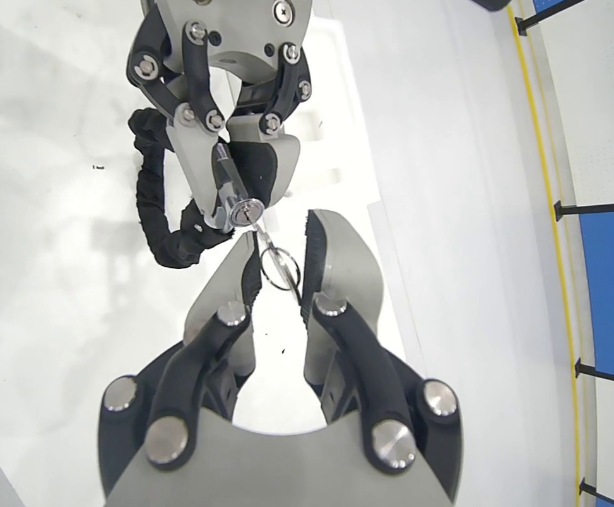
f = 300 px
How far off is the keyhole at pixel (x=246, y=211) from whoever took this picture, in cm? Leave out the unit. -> 14.6
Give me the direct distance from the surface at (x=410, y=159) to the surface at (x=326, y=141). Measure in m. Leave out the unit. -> 1.176
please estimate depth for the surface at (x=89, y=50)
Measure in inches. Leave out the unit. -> 12.6
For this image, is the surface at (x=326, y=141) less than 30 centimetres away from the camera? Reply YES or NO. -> NO
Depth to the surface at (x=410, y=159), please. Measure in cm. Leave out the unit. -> 150.5
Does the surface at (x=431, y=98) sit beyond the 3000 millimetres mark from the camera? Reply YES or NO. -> NO
